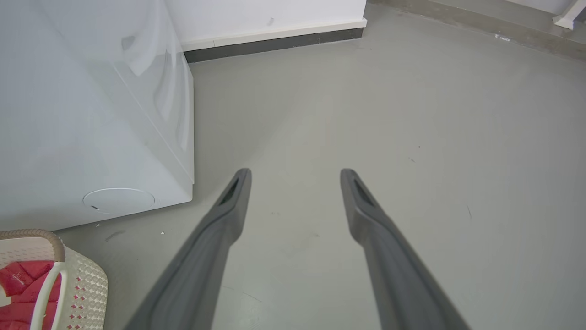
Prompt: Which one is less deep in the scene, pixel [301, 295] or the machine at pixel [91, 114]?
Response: The machine at pixel [91, 114].

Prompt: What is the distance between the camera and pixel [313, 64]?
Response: 0.831 metres.

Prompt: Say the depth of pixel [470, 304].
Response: 0.405 metres.

